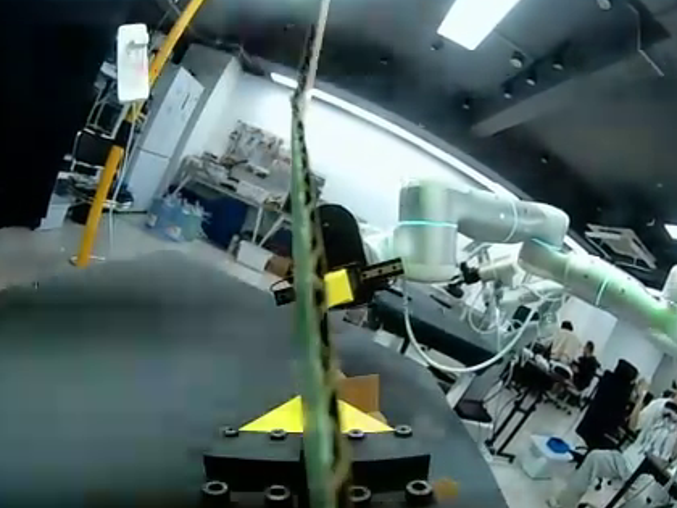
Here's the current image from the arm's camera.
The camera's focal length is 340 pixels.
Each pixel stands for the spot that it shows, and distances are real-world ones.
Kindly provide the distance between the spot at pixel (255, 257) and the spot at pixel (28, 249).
270.1 centimetres
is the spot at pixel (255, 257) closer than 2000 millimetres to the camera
no
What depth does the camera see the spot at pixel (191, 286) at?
58.4 centimetres
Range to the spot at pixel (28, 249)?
160.5 centimetres
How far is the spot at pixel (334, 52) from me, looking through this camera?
433.7 centimetres
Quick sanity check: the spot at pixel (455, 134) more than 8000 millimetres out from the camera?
no
